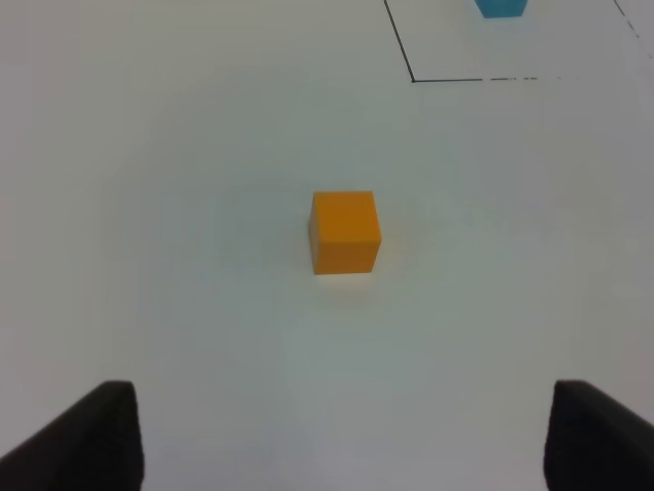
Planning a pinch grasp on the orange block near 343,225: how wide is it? ~4.5 centimeters
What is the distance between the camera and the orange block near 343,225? ~37.1 centimeters
